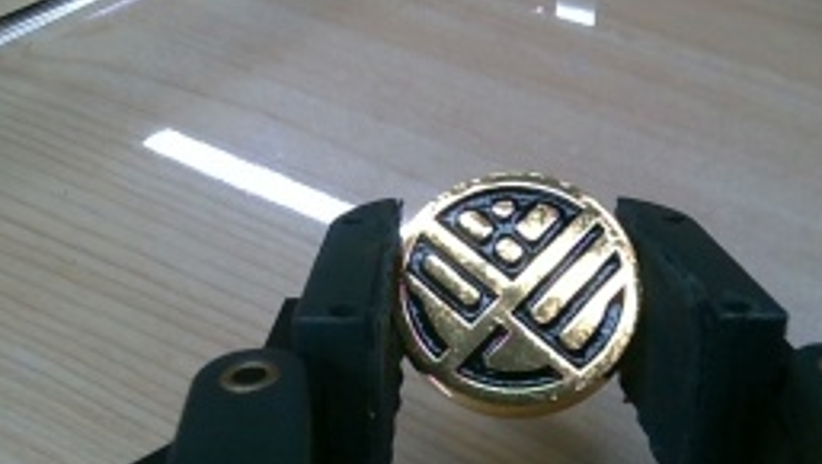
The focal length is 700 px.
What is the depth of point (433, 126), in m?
0.162
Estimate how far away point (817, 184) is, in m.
0.147
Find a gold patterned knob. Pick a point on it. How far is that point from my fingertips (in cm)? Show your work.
Where the fingertips would meet: at (501, 245), depth ≈ 11.2 cm
Gold patterned knob: at (519, 292), depth ≈ 8.7 cm
Ahead = object depth − fingertip depth = 8.7 − 11.2 = -2.5 cm
Right of the fingertips ≈ 0.0 cm
Down from the fingertips ≈ 0.4 cm
Total distance = √(ahead² + right² + down²) = √((-2.5)² + 0.0² + 0.4²) = 2.5 cm
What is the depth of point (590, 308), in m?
0.085
